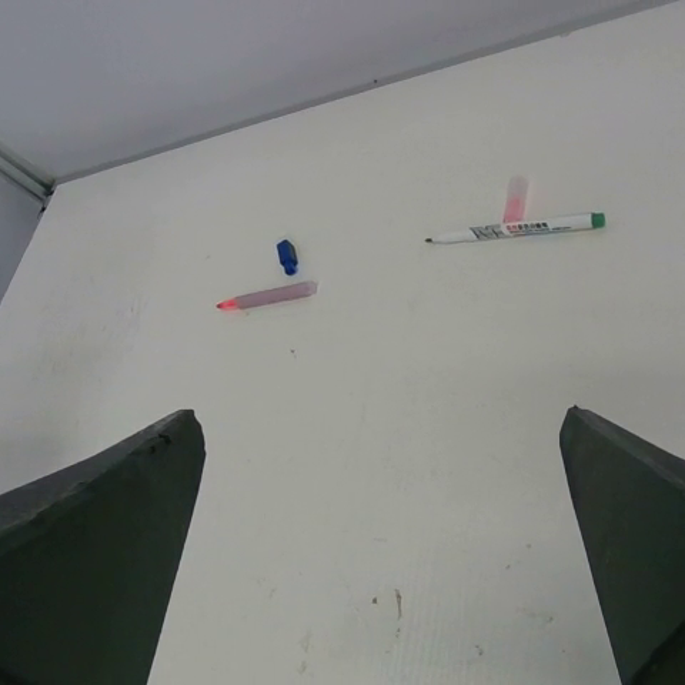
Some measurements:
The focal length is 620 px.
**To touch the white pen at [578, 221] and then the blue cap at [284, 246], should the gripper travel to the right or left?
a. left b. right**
a.

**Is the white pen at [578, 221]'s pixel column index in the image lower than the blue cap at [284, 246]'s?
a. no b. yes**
a.

